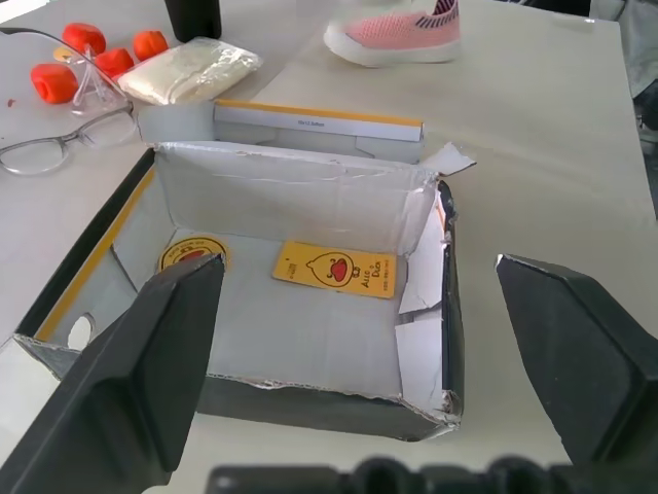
Measured from the camera, the closer of the white packet at <200, 70> and the yellow card at <334, 270> is the yellow card.
Along the camera's viewing axis, the black cup at <193, 15> is 43cm out.
The spot at pixel <417, 338> appears at a camera distance of 20cm.
The depth at the spot at pixel <70, 259> is 18cm.
Along the camera's viewing axis, the spot at pixel <96, 93> is 36cm out.
